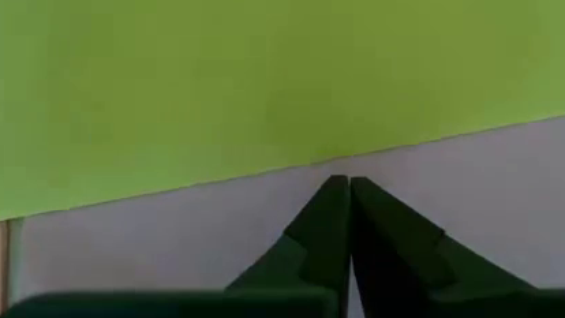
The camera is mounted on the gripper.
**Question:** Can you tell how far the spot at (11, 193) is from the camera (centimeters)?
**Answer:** around 11.5 cm

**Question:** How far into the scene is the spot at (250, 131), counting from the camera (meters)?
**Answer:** around 0.119 m

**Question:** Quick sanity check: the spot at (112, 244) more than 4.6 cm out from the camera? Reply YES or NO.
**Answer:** YES

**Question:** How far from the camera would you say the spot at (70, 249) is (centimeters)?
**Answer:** around 11.2 cm

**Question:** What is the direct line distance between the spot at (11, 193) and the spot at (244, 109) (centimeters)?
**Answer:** around 6.2 cm

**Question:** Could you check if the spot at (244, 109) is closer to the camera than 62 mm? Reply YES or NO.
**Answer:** NO

